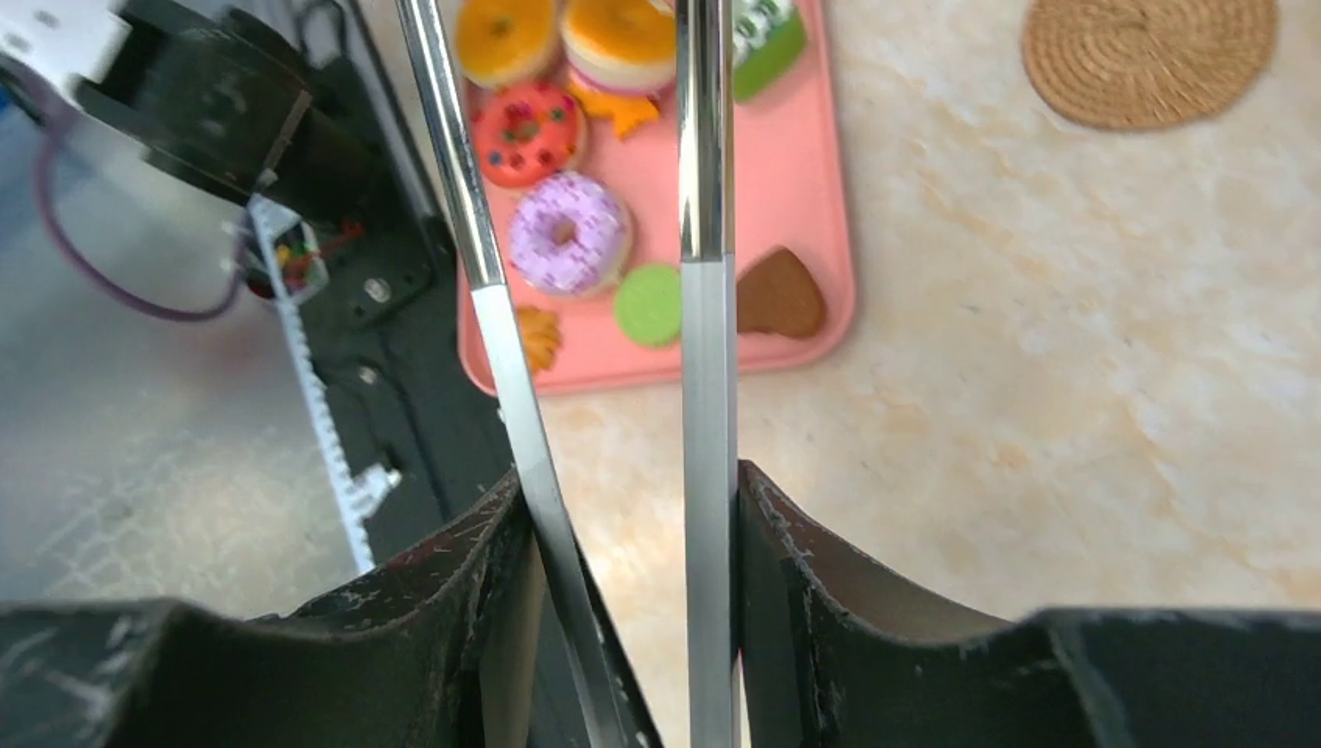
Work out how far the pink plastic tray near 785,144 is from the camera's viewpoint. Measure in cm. Estimated at 35.6 cm.
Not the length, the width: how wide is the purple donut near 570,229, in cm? roughly 6.7 cm
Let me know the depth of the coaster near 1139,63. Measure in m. Close to 0.306 m.
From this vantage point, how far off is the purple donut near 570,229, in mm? That's 360 mm.
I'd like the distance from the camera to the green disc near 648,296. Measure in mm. Close to 360 mm.
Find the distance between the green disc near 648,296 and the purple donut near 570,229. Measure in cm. Close to 5.5 cm.
